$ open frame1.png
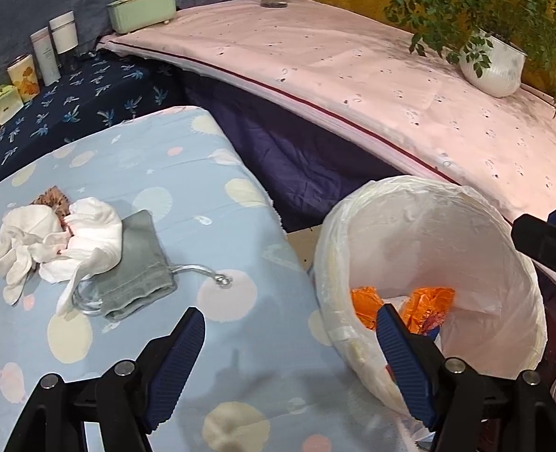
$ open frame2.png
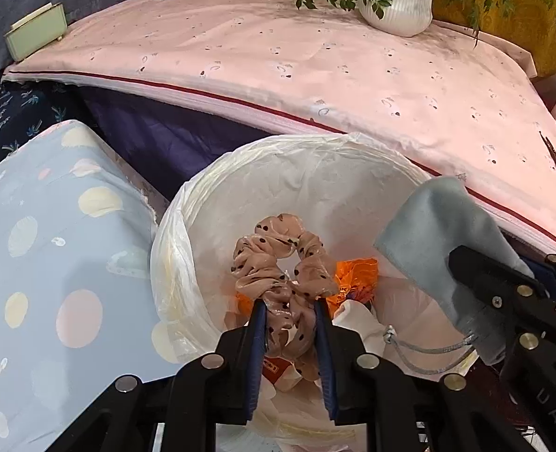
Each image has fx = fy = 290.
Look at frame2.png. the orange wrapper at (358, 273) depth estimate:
339 millimeters.
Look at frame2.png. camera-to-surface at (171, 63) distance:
300 millimeters.
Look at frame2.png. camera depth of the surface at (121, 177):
295 millimeters.
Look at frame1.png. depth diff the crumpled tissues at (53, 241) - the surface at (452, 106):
-178 millimeters.
